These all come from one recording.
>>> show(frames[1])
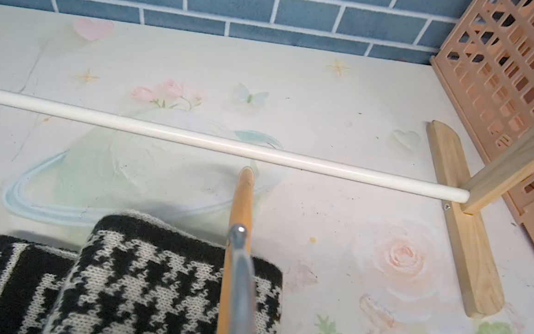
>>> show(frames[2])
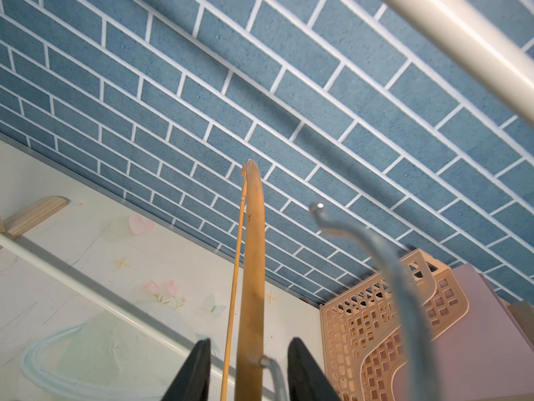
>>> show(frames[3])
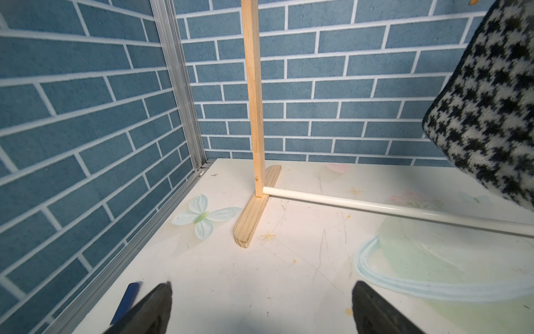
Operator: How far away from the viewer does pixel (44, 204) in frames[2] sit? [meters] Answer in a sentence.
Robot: Looking through the camera, pixel (44, 204) in frames[2] is about 0.376 m away.
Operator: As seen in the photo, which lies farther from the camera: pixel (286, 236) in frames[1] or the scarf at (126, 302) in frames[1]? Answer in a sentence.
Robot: As for pixel (286, 236) in frames[1] and the scarf at (126, 302) in frames[1], the farther away is pixel (286, 236) in frames[1].
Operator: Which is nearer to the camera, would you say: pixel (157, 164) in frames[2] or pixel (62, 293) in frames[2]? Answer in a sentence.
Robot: Comparing how far pixel (157, 164) in frames[2] and pixel (62, 293) in frames[2] are from the camera, the nearer is pixel (62, 293) in frames[2].
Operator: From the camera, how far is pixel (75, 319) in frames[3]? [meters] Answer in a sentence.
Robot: From where the picture was taken, pixel (75, 319) in frames[3] is about 0.210 m away.
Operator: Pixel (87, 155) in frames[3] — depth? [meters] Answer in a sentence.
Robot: From the lens, pixel (87, 155) in frames[3] is about 0.278 m away.
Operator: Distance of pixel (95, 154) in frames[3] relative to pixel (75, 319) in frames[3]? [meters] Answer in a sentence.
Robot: Going straight from pixel (75, 319) in frames[3] to pixel (95, 154) in frames[3] covers 0.207 m.
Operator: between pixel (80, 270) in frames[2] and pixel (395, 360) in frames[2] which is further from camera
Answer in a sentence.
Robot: Depth comparison of pixel (80, 270) in frames[2] and pixel (395, 360) in frames[2]: the farther is pixel (395, 360) in frames[2].
